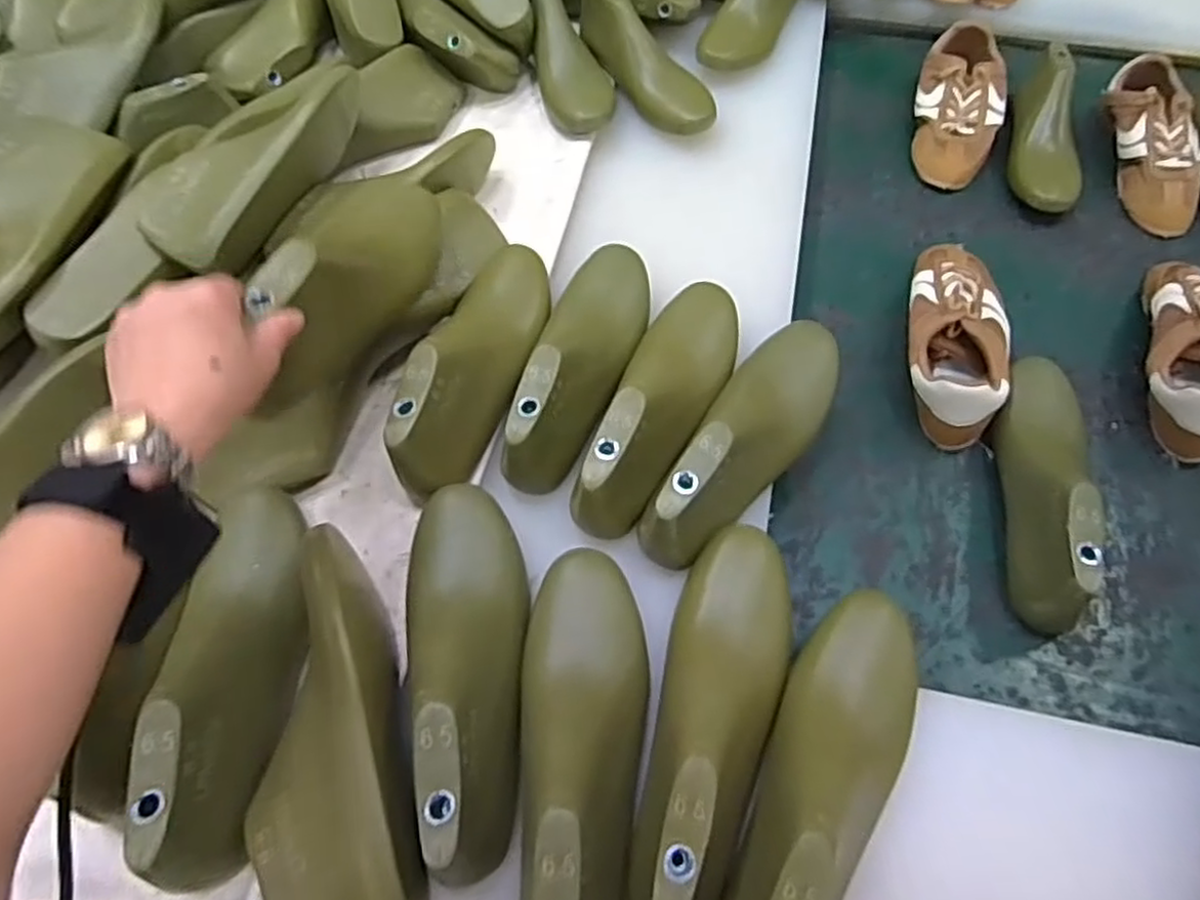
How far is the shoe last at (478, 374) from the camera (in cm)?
56.9
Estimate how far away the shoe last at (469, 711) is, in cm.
44.7
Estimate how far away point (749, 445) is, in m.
0.50
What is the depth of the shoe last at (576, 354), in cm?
57.6
